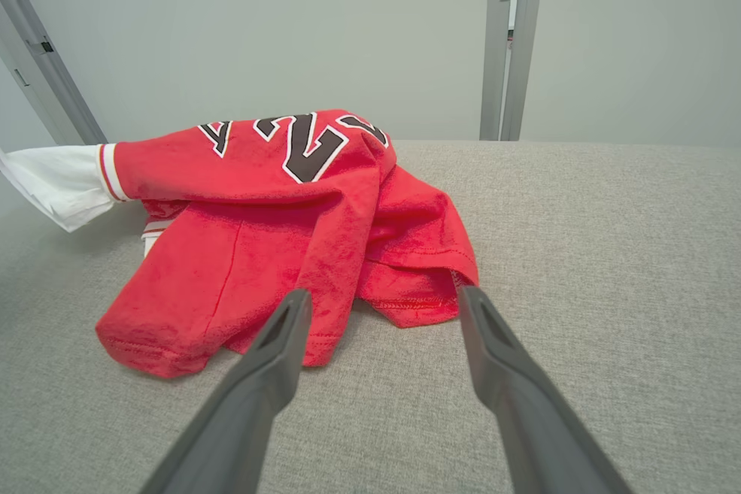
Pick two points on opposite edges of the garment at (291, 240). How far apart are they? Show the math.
Physical span: about 21.3 cm
Endpoints: (146, 256), (461, 223)
Span in pixels = sqrt((461 - 146)^2 + (256 - 223)^2) = 317 px
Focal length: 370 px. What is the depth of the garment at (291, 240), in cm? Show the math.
Distance from the camera = focal length * physical span / span in pixels = 370 * 21.3 / 317 = 24.9 cm
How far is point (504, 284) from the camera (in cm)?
24.0
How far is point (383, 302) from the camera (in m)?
0.225
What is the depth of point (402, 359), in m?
0.209
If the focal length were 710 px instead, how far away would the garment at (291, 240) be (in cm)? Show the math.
Distance from the camera = focal length * physical span / span in pixels = 710 * 21.3 / 317 = 47.7 cm
